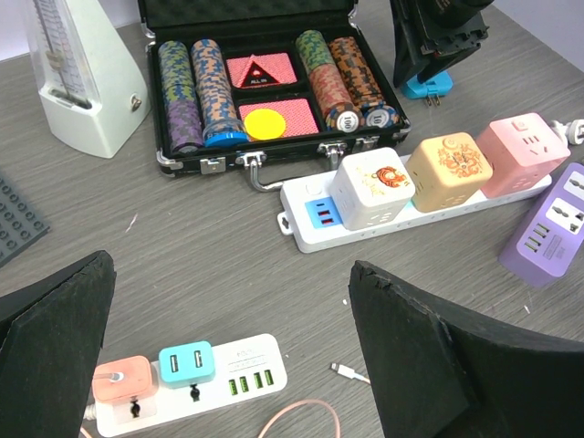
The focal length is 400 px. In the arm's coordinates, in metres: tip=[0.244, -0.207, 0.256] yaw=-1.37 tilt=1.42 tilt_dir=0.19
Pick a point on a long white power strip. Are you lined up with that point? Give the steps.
Long white power strip: at (252, 378)
Going straight down, the gripper lands at: (227, 374)
Error right in the picture: about 0.021 m
Error up in the picture: about -0.003 m
Picture right, in the arm's axes = (cos(yaw), sin(yaw)) = (cos(-1.37), sin(-1.37)) = (0.199, -0.980)
Picture up, in the arm's axes = (-sin(yaw), cos(yaw)) = (0.980, 0.199)
Move = error right * picture right + error up * picture up = 0.021 * (0.199, -0.980) + (-0.003) * (0.980, 0.199) = (0.001, -0.021) m
New position = tip + move = (0.244, -0.207) + (0.001, -0.021) = (0.245, -0.228) m
Length of the move = sqrt(0.001^2 + (-0.021)^2) = 0.021 m
Lined up (within 0.02 m)? 0.021 >= 0.02, so no
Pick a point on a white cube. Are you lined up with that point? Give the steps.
White cube: at (372, 187)
Going straight down, the gripper lands at: (227, 374)
Error right in the picture: about 0.130 m
Error up in the picture: about 0.149 m
Picture right, in the arm's axes = (cos(yaw), sin(yaw)) = (cos(-1.37), sin(-1.37)) = (0.199, -0.980)
Picture up, in the arm's axes = (-sin(yaw), cos(yaw)) = (0.980, 0.199)
Move = error right * picture right + error up * picture up = 0.130 * (0.199, -0.980) + 0.149 * (0.980, 0.199) = (0.172, -0.098) m
New position = tip + move = (0.244, -0.207) + (0.172, -0.098) = (0.416, -0.305) m
Length of the move = sqrt(0.172^2 + (-0.098)^2) = 0.198 m
Lined up (within 0.02 m)? 0.198 >= 0.02, so no
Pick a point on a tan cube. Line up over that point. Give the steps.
Tan cube: at (448, 166)
Going straight down, the gripper lands at: (227, 374)
Error right in the picture: about 0.208 m
Error up in the picture: about 0.173 m
Picture right, in the arm's axes = (cos(yaw), sin(yaw)) = (cos(-1.37), sin(-1.37)) = (0.199, -0.980)
Picture up, in the arm's axes = (-sin(yaw), cos(yaw)) = (0.980, 0.199)
Move = error right * picture right + error up * picture up = 0.208 * (0.199, -0.980) + 0.173 * (0.980, 0.199) = (0.211, -0.169) m
New position = tip + move = (0.244, -0.207) + (0.211, -0.169) = (0.455, -0.376) m
Length of the move = sqrt(0.211^2 + (-0.169)^2) = 0.270 m
Lined up before moving (within 0.02 m)? 0.270 >= 0.02, so no
